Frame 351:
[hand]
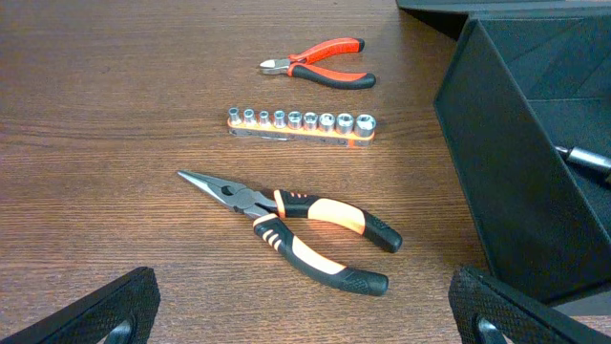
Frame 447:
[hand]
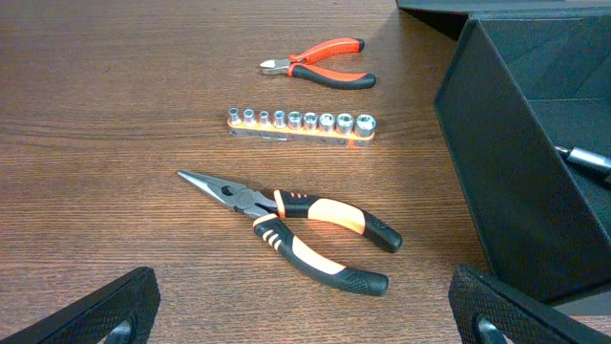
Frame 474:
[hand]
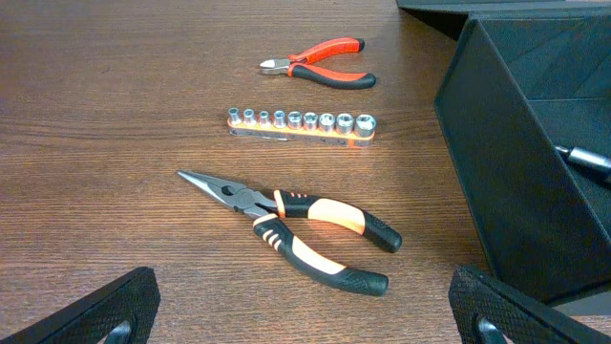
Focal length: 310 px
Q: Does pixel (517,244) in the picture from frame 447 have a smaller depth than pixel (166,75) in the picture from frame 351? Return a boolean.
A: true
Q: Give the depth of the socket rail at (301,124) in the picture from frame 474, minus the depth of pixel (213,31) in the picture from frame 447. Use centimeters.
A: -9.9 centimeters
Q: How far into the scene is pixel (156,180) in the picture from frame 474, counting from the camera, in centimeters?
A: 24.1 centimeters
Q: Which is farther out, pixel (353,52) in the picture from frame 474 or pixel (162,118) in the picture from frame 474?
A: pixel (353,52) in the picture from frame 474
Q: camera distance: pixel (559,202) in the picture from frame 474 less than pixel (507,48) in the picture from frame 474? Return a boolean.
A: true
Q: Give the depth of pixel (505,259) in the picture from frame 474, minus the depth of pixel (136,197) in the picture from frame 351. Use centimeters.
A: -4.4 centimeters
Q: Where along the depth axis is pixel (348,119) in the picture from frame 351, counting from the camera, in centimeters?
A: 24.9 centimeters
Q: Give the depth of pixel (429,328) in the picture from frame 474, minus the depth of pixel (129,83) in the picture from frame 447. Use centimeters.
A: -12.2 centimeters
